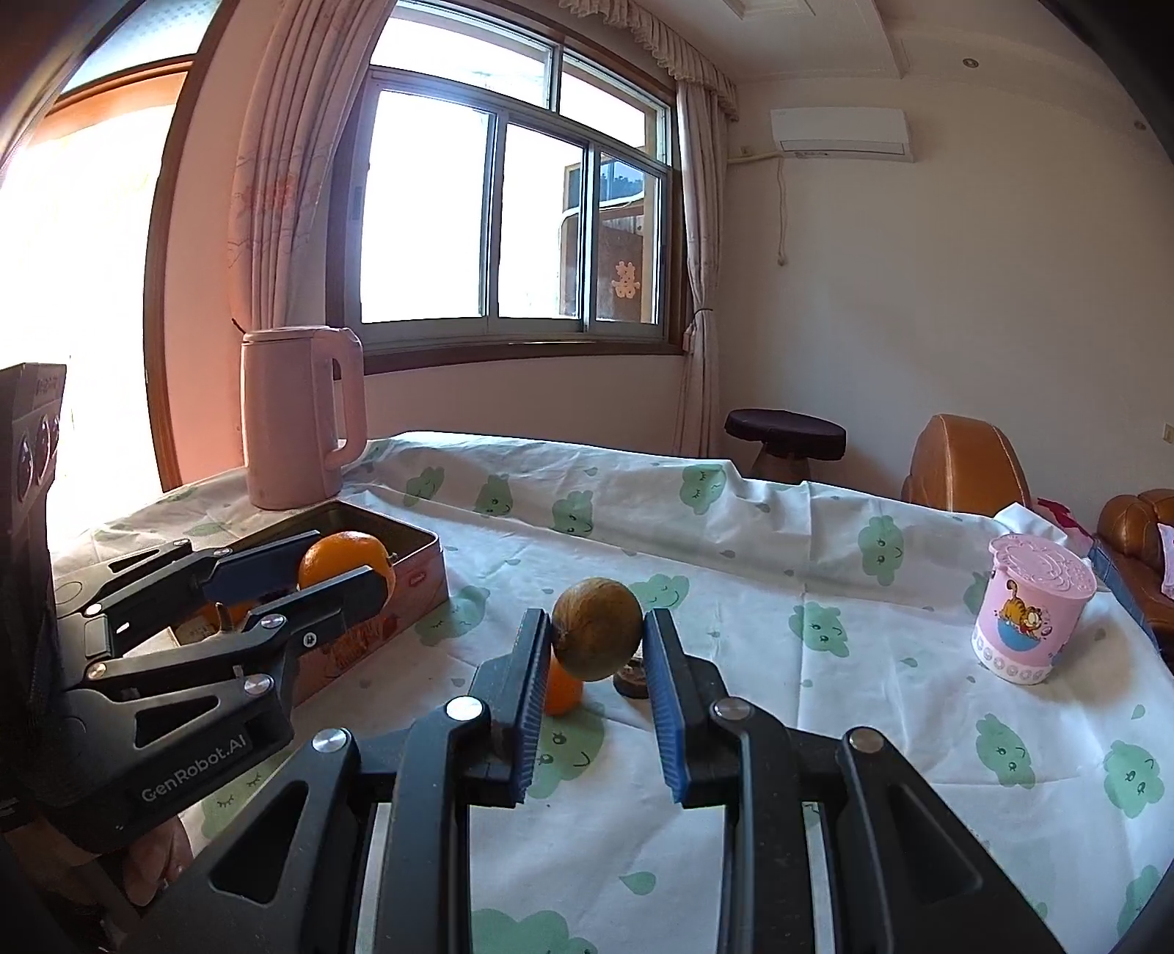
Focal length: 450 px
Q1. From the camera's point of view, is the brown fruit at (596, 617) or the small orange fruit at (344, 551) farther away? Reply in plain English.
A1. The small orange fruit is the more distant one.

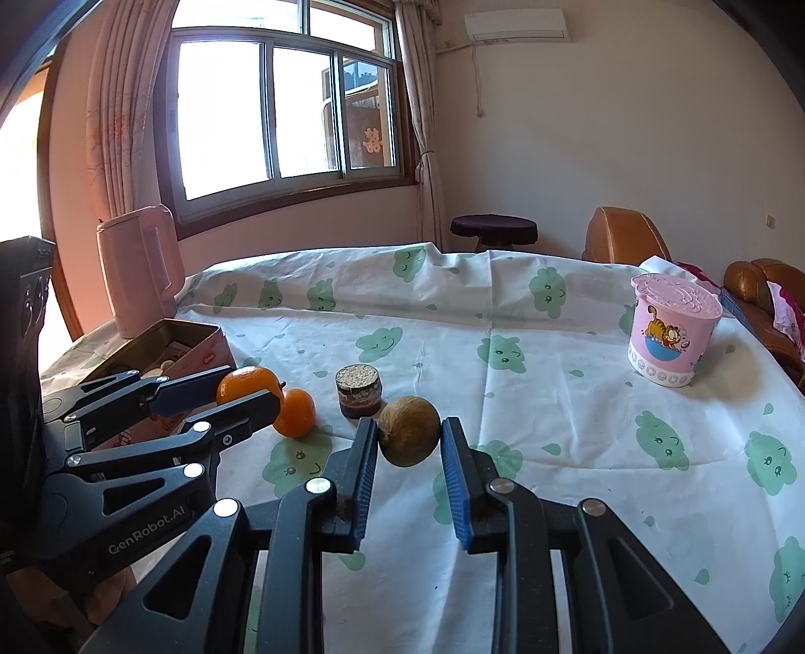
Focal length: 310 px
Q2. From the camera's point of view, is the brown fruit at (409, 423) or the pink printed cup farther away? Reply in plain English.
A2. The pink printed cup is the more distant one.

